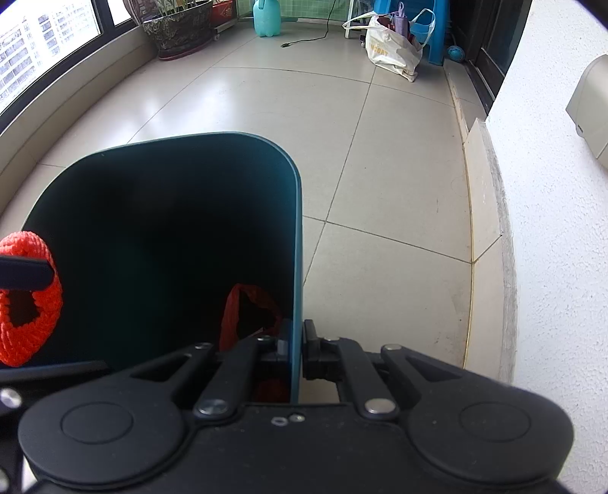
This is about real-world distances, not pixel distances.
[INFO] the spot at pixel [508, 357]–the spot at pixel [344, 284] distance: 26.3 cm
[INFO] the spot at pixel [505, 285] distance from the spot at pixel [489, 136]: 35.9 cm
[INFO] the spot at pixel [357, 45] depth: 90.5 cm
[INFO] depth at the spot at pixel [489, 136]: 46.1 cm
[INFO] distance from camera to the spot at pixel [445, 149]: 58.0 cm
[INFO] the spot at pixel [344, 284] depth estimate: 42.6 cm
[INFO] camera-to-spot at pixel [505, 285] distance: 30.8 cm
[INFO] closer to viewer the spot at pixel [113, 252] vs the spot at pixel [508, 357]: the spot at pixel [113, 252]
